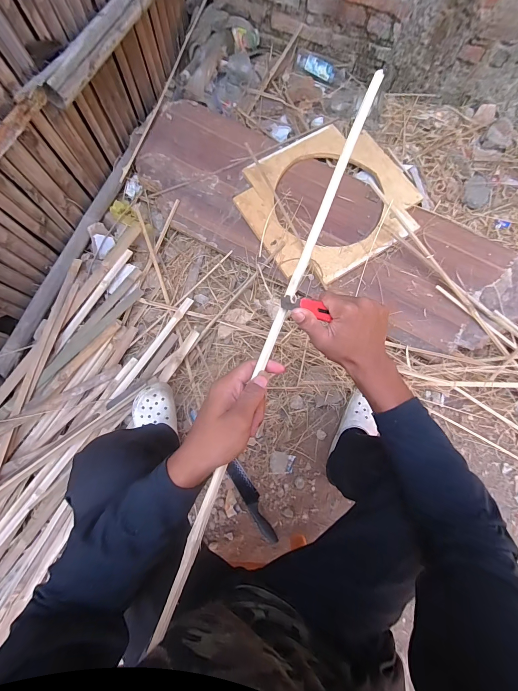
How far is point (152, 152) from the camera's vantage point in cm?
96.2

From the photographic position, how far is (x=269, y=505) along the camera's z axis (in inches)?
31.34

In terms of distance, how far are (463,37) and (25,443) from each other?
1665mm

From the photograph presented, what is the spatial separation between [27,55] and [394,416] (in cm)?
98.9

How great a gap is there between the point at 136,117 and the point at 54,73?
35.8cm

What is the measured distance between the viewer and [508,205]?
0.96m

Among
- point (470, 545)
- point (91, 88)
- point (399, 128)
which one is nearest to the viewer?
point (470, 545)

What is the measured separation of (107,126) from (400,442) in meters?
1.11

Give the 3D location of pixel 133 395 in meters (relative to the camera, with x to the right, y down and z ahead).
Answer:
(-0.319, 0.126, 0.768)

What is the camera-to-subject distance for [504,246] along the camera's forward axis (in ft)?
2.96

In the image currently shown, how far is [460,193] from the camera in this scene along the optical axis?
956 mm

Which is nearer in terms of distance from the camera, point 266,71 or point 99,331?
point 99,331

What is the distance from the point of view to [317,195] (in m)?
0.95

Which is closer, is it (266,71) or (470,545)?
(470,545)

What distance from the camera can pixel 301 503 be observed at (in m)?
0.81

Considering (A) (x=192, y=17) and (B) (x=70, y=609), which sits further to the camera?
(A) (x=192, y=17)

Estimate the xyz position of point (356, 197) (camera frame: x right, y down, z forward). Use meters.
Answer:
(0.298, -0.451, 0.927)

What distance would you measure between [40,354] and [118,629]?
2.195ft

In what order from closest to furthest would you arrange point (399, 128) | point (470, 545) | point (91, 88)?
point (470, 545)
point (91, 88)
point (399, 128)

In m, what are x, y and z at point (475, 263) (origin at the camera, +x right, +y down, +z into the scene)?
(0.618, -0.234, 0.868)

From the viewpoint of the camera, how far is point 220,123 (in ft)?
3.32

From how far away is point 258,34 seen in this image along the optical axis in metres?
1.07

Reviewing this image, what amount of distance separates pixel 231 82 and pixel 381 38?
0.50 metres
